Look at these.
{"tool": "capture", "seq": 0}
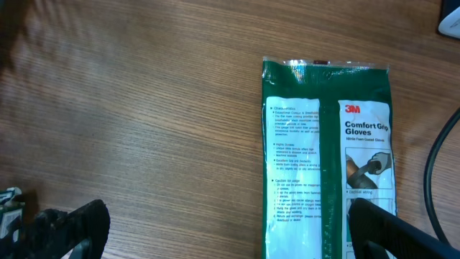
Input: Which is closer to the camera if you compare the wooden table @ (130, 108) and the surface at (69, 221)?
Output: the surface at (69, 221)
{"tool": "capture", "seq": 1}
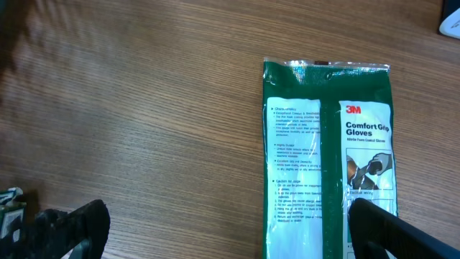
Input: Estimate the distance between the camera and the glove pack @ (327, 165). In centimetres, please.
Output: 22.2 centimetres
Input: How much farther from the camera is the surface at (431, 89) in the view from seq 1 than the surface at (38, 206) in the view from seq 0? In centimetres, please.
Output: 3.3 centimetres
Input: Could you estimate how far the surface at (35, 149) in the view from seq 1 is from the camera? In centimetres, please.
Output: 22.4 centimetres
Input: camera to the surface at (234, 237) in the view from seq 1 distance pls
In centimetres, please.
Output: 22.3 centimetres
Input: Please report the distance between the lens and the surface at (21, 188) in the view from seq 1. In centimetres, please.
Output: 21.9 centimetres
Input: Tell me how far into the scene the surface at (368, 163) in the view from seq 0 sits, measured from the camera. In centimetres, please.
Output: 22.5 centimetres
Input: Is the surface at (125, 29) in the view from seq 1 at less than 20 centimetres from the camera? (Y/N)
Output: N
